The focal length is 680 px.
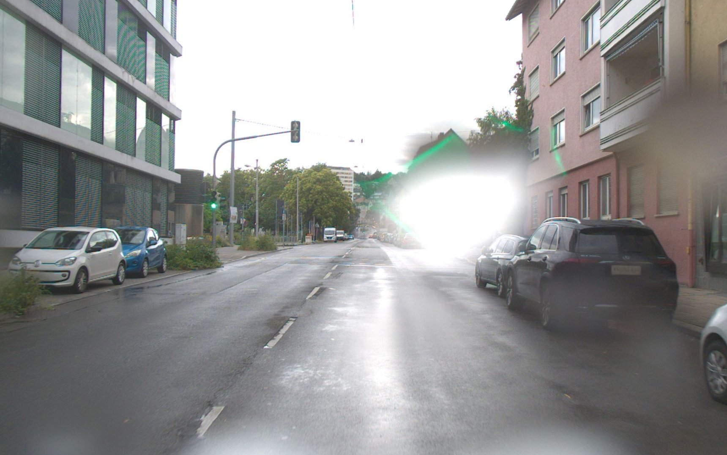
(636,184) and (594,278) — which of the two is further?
(636,184)

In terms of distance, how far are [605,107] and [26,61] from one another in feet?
62.6

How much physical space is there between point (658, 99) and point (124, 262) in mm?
14801

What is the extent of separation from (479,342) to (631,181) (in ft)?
43.4

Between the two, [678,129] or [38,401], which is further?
[678,129]

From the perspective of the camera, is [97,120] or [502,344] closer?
[502,344]

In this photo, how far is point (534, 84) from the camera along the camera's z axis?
3325cm

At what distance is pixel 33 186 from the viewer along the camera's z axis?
77.7 feet

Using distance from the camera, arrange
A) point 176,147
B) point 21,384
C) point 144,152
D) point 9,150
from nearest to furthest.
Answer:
point 21,384
point 9,150
point 144,152
point 176,147

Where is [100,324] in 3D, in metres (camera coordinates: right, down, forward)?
(-4.17, 1.47, 10.97)

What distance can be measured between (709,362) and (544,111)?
25.3m

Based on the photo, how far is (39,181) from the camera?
2422 cm

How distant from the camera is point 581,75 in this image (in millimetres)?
25551

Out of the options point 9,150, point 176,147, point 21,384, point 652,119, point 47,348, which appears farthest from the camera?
point 176,147

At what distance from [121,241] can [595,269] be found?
43.5ft

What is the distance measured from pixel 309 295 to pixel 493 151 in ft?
170

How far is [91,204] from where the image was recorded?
28672 mm

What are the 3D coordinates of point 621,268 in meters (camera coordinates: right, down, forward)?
(3.88, 0.58, 10.14)

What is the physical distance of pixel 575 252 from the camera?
33.7 ft

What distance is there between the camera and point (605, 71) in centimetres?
2145

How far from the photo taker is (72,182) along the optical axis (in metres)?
26.6

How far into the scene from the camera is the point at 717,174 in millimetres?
15038

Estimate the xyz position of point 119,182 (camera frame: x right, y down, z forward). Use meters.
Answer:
(-11.16, -1.95, 31.67)
